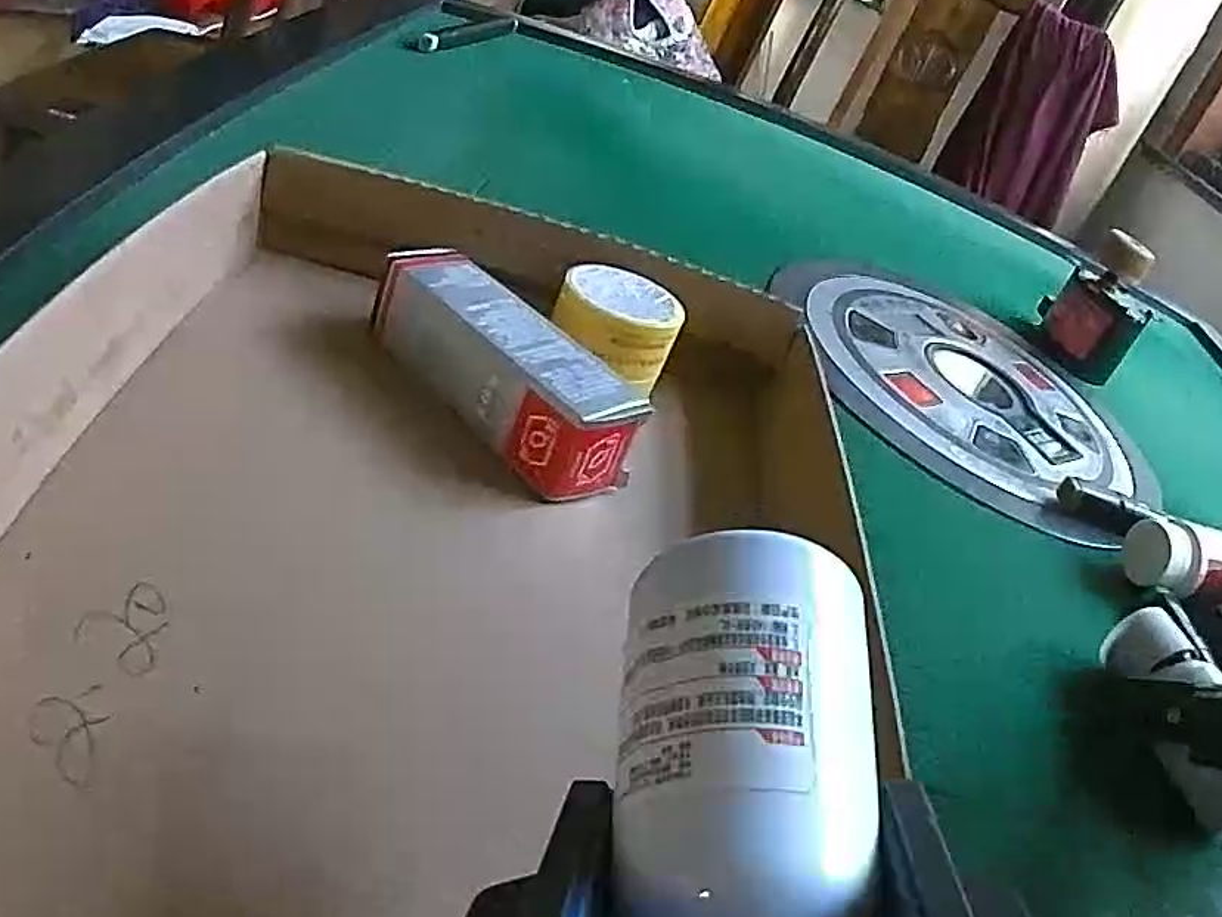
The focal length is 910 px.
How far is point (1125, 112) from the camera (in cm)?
183.9
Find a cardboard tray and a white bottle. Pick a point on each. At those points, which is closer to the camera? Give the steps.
Cardboard tray: pixel (188, 672), depth ≈ 15.4 cm
White bottle: pixel (746, 826), depth ≈ 9.1 cm
Compare the depths: 9.1 < 15.4
Answer: white bottle
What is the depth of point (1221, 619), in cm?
36.8
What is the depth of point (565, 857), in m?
0.097
